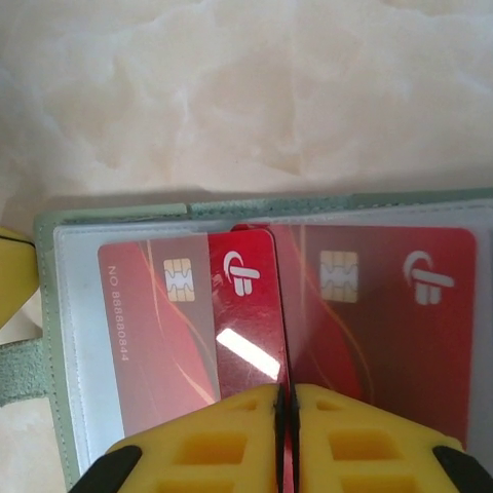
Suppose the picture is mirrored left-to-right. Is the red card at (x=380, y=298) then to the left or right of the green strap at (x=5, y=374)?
Left
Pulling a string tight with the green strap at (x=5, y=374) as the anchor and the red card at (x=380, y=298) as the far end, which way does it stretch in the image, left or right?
Right
